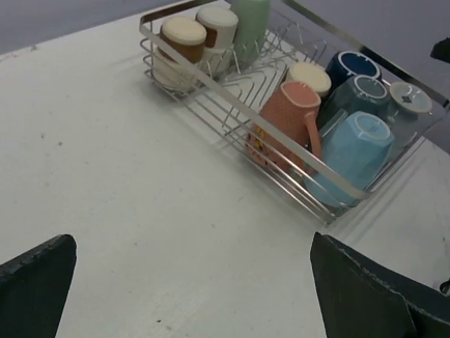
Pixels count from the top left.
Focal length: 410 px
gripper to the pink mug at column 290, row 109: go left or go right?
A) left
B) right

B)

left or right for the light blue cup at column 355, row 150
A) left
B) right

B)

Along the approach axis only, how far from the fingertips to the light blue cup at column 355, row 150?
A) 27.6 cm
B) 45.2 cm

A)

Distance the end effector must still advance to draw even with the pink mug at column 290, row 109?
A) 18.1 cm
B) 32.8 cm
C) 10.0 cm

B)

